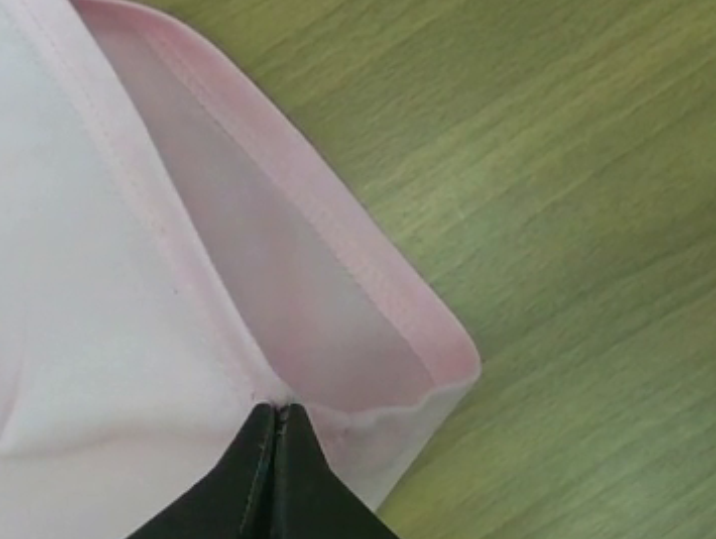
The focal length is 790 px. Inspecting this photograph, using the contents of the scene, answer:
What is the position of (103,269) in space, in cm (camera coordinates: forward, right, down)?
(23.6, -7.7, 0.0)

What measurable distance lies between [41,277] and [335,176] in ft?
0.313

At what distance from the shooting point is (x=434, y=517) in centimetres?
23.8

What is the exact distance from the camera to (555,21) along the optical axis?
250 mm

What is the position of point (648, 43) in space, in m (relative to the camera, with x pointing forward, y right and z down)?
(0.248, 0.087, -0.068)

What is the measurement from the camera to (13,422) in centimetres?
23.5

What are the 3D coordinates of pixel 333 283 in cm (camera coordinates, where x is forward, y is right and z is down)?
(24.6, -0.8, 0.5)

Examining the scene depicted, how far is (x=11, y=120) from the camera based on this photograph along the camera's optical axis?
23.9 centimetres

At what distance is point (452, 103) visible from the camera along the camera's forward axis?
24.8cm

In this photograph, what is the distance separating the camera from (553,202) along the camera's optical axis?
0.804 ft

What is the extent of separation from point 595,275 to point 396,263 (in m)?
0.060

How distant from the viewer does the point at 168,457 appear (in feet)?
0.773

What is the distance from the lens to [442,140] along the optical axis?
9.74 inches

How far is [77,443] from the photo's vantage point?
0.235m

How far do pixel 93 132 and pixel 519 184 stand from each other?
0.130 meters

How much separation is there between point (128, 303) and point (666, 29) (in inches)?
7.18

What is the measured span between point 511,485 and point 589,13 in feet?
0.477
